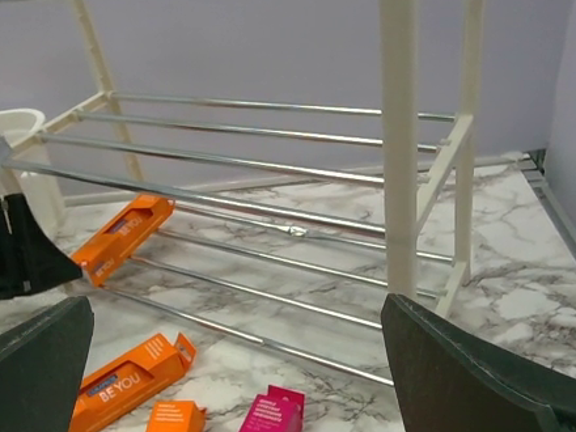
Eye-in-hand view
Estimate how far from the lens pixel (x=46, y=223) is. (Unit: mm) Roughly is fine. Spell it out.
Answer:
seven hundred fifteen millimetres
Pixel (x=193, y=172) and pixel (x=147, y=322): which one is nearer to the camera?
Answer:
pixel (x=147, y=322)
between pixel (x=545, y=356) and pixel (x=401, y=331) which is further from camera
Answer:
pixel (x=545, y=356)
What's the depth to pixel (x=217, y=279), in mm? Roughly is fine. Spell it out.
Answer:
six hundred seventeen millimetres
